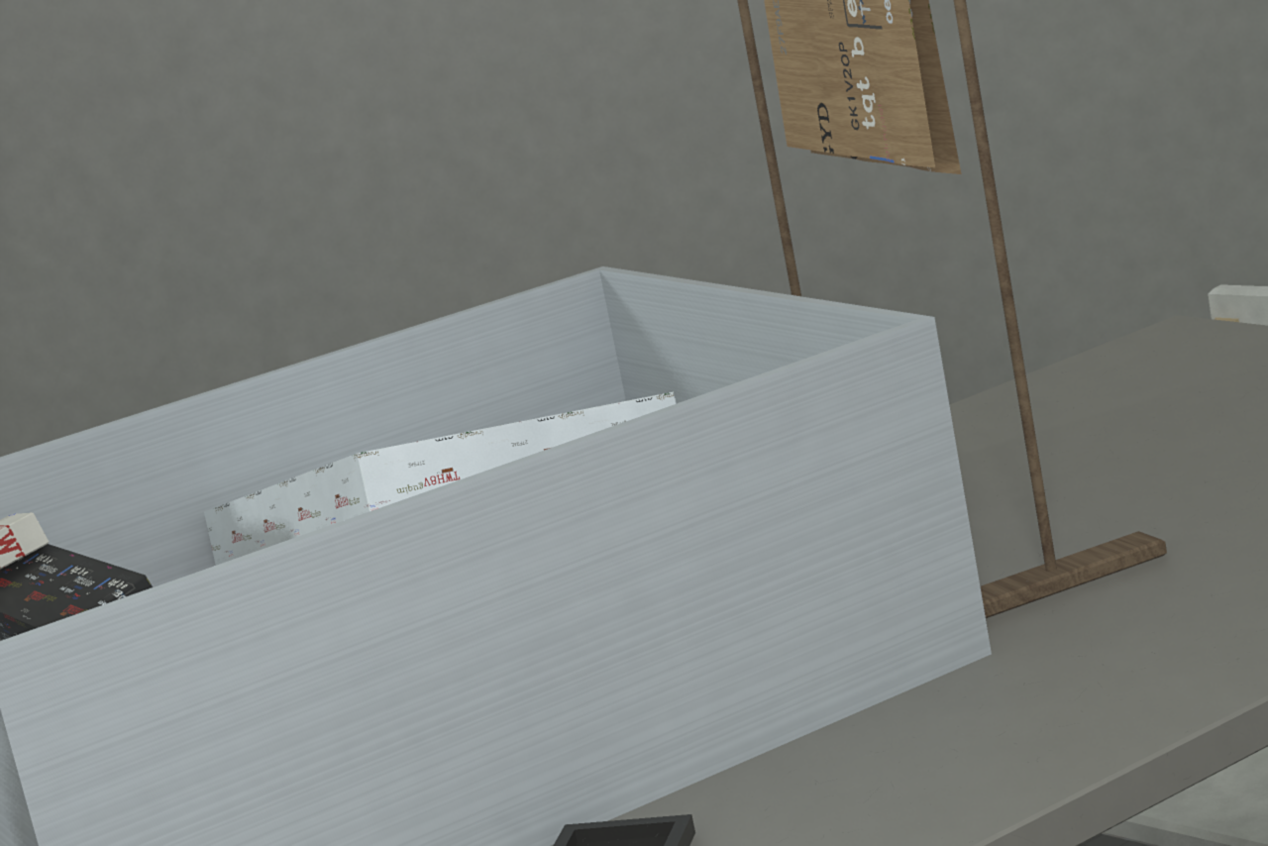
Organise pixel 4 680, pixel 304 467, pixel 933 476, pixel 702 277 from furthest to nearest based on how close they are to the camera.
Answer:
pixel 702 277 → pixel 304 467 → pixel 933 476 → pixel 4 680

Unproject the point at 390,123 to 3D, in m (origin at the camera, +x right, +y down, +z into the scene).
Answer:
(-0.456, -0.562, 4.808)

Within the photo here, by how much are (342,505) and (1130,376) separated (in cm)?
86.5

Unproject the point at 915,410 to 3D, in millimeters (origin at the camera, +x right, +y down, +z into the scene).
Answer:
(170, -7, 1547)

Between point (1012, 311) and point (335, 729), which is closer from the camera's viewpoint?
point (335, 729)

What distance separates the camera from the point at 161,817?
4.365 feet

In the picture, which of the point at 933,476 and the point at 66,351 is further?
the point at 66,351

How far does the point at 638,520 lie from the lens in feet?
4.778

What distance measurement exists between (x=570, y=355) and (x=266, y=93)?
10.021 ft

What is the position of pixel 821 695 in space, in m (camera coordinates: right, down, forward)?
(0.113, 0.164, 1.539)

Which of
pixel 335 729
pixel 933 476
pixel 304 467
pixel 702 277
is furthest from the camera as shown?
pixel 702 277

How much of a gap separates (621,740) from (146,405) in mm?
3644

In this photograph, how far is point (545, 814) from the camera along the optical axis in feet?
4.757

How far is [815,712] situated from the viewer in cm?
153.8

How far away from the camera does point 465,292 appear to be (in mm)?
4889

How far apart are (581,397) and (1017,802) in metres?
0.595

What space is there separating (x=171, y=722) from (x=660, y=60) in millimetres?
3533

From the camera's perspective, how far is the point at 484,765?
56.12 inches

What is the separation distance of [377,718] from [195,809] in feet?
0.363

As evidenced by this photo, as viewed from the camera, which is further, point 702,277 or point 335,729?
point 702,277

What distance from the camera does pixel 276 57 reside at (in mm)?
4785

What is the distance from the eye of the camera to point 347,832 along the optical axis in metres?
1.387

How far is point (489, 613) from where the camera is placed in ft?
4.641
